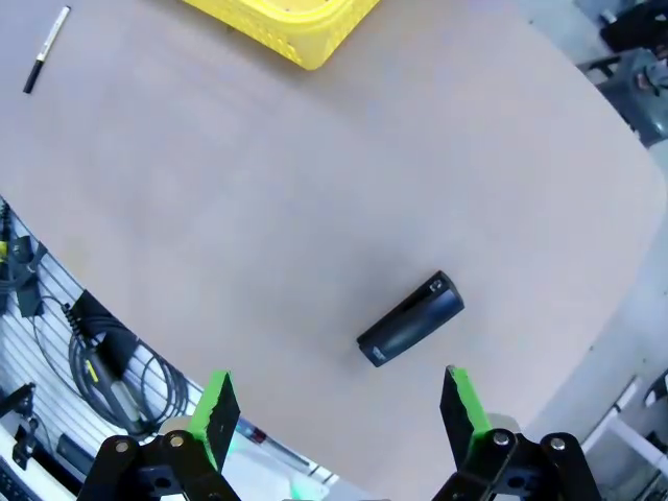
The range from the camera to the black stapler located at (409,318) is 356 millimeters.
The z-distance from the camera to the spot at pixel (115,94) is 373 millimeters.
The Euclidean distance from the yellow basket located at (282,21) to the black stapler located at (409,318) measures 278 millimeters.
From the look of it, the yellow basket located at (282,21) is 185 millimeters from the camera.
